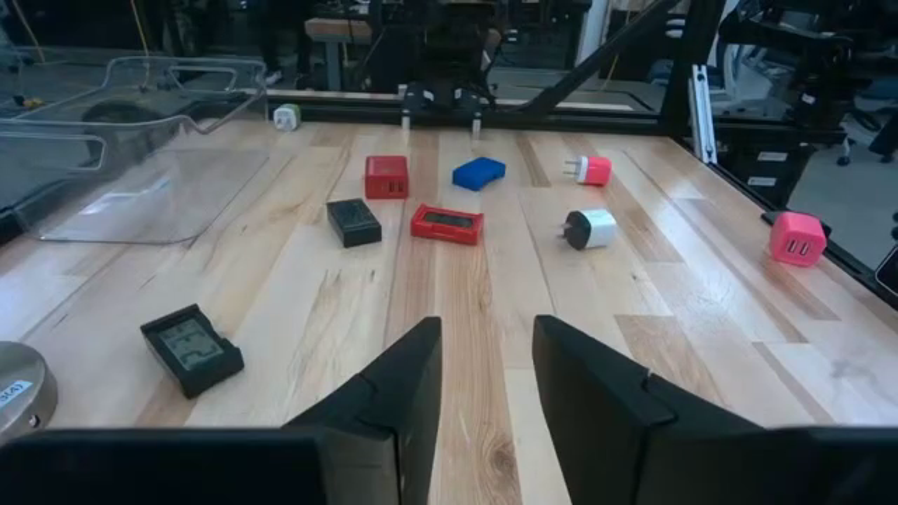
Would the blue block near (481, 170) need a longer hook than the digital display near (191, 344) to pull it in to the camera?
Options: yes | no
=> yes
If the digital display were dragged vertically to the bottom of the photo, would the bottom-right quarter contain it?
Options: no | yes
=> no
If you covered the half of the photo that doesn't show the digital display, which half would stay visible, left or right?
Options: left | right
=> left
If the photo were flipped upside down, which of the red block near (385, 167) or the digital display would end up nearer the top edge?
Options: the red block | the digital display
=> the digital display
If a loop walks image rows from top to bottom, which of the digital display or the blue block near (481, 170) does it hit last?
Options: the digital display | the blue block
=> the digital display
